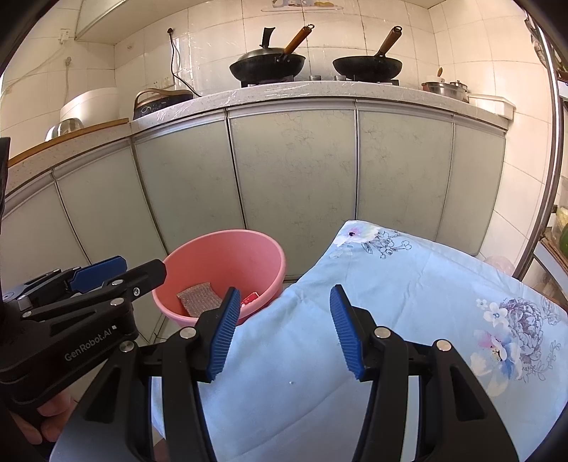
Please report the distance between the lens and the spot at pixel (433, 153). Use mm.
610 mm
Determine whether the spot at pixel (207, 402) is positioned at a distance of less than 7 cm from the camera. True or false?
false
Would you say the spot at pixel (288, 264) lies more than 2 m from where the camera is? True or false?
false
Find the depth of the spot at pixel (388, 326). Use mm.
221 mm
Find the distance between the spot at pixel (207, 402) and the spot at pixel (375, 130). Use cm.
75.1 cm
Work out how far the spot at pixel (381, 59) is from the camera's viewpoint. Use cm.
56.9 cm
